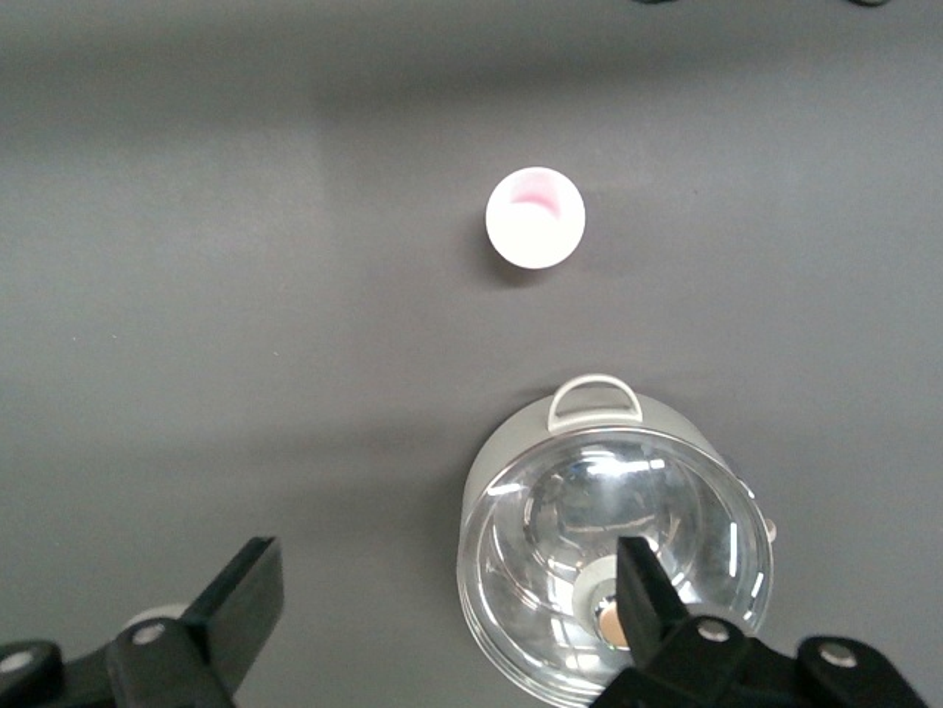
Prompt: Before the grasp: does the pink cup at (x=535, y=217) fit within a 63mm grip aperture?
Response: No.

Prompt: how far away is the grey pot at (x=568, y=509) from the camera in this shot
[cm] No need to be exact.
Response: 55cm.

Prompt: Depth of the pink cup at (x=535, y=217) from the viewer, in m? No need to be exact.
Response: 0.52m.

